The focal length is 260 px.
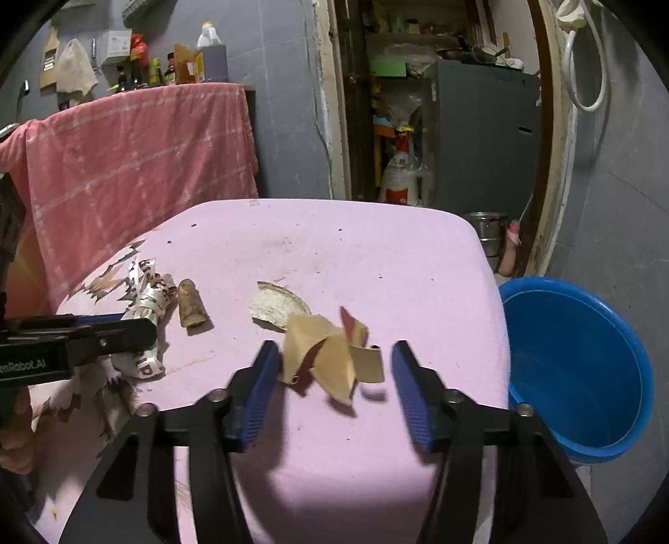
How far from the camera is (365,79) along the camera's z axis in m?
1.127

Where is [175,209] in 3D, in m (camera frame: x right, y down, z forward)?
(-0.298, -0.133, 0.414)

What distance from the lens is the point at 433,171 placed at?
3.442 feet

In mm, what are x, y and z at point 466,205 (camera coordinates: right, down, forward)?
(584, -319, 977)

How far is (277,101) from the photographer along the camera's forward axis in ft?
1.979

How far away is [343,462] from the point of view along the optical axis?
8.2cm

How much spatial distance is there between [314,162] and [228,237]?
0.529m

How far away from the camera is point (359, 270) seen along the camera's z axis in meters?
0.192

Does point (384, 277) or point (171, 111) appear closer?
point (384, 277)

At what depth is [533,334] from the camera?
0.949ft

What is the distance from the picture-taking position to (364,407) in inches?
4.04

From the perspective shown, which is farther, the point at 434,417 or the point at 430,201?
the point at 430,201

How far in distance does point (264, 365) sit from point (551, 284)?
36.7 cm

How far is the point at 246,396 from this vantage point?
0.244ft

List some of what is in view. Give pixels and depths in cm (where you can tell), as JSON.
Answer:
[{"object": "pink checked cloth", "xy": [134, 168], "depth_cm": 30.4}, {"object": "stub", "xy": [190, 308], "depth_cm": 14.7}, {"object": "blue plastic basin", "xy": [577, 368]}, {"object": "pale scrap", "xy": [276, 308], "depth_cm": 16.3}, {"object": "grey cabinet", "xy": [481, 134], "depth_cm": 78.2}, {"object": "steel pot", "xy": [487, 234], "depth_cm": 81.1}]

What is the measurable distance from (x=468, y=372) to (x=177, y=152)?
21.42 inches

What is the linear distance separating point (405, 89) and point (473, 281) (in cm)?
179.2

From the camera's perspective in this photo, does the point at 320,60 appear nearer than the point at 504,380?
No
